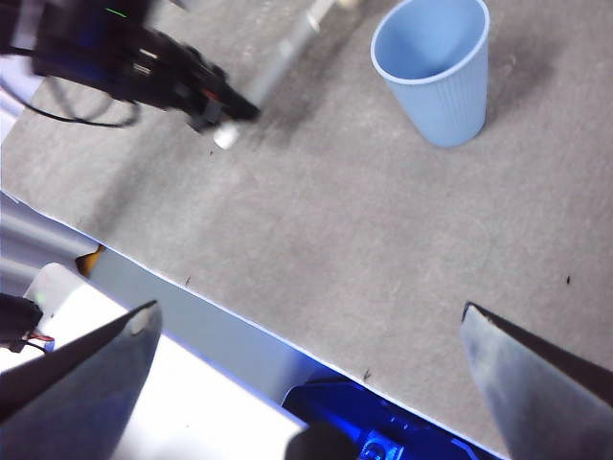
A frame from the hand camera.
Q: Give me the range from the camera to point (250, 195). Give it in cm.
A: 46.5 centimeters.
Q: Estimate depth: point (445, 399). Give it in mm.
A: 310 millimeters.
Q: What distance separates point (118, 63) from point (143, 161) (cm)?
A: 25.4 centimeters.
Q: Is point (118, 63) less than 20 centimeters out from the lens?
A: Nope.
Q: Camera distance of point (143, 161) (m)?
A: 0.569 meters.
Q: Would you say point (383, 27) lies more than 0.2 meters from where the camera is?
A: Yep.
